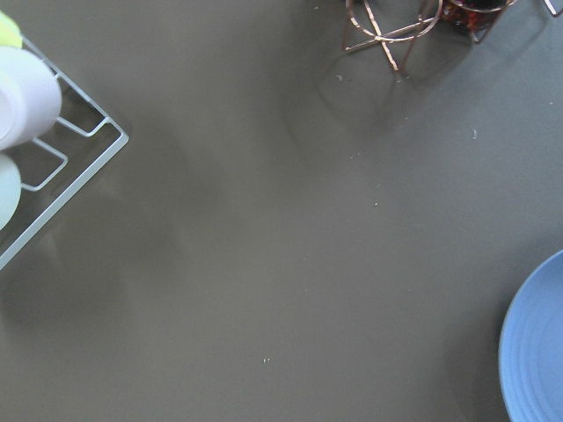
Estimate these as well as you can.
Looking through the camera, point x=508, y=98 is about 16 inches away.
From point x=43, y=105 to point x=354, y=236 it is 11 inches.
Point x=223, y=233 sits 16 inches from the camera.
